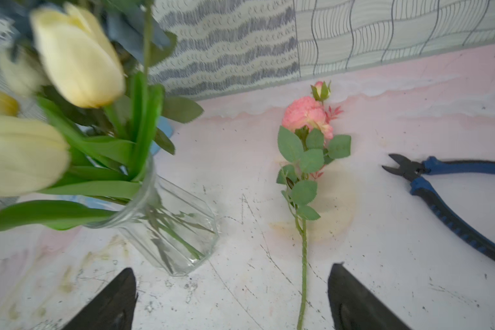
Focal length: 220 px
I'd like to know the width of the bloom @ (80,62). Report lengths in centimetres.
3.3 cm
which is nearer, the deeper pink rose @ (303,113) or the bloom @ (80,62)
the bloom
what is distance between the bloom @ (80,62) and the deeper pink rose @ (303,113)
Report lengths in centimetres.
29.3 cm
